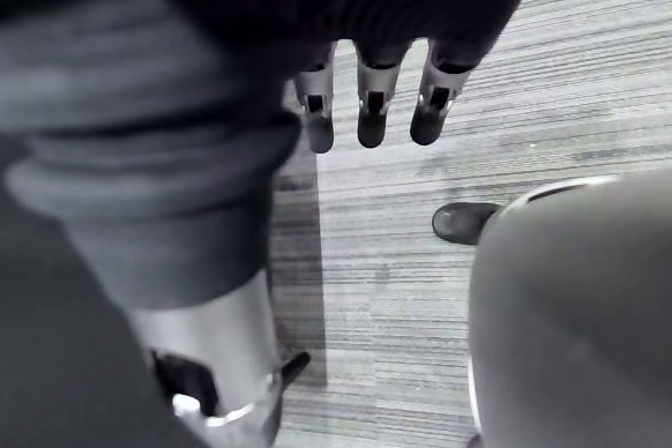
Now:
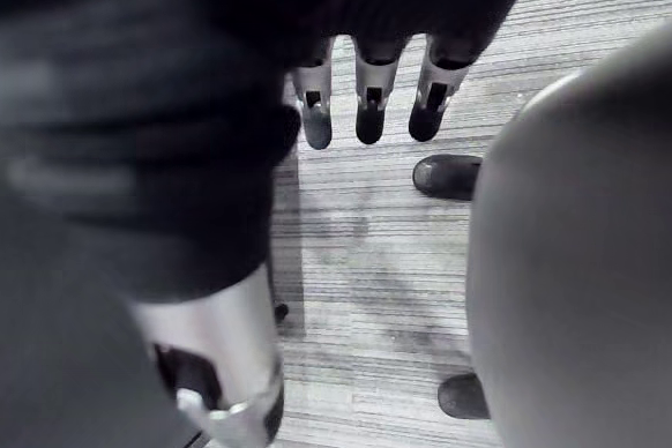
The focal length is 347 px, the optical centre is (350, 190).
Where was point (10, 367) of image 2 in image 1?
[71, 425]
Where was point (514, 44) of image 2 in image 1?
[522, 99]
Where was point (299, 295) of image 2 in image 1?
[321, 342]
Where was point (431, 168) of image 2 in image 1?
[450, 215]
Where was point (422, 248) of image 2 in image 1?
[443, 295]
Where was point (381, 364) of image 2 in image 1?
[406, 416]
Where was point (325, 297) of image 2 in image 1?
[347, 345]
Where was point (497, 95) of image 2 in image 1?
[509, 145]
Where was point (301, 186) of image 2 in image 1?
[323, 234]
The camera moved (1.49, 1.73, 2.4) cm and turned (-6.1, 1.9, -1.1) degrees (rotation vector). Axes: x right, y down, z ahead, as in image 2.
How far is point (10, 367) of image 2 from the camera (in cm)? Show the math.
In image 1: (71, 425)
Lens distortion: too large to triangulate
Depth ≈ 20.2 cm
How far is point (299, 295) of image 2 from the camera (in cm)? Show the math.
In image 1: (321, 342)
Lens distortion: small
Corrected for the turn = (321, 342) rotated by (6.1, -1.9, 1.1) degrees = (308, 300)
Shift in x = 308 − 299 = 9 px, too small to triangulate
Depth ≈ 62.2 cm
